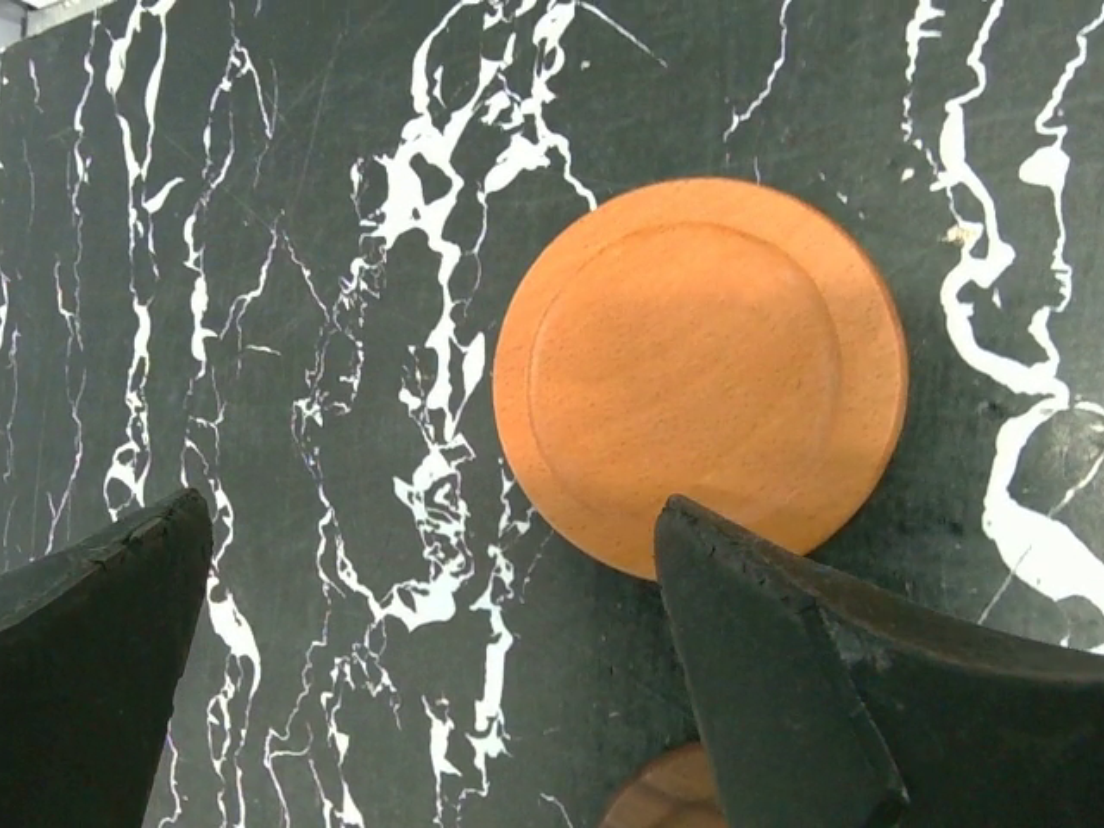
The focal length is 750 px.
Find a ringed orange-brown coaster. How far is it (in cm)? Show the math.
Position in the image: (701, 371)
Opposite edges: (495, 407), (902, 340)
Size in pixels = sqrt((902 - 495)^2 + (407 - 340)^2) = 412 px
True size: about 9.0 cm
Depth = focal length * true size / size in pixels = 750 * 9.0 / 412 = 16.4 cm
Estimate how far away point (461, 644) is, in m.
0.202
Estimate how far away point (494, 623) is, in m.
0.196
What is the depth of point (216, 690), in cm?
25.6
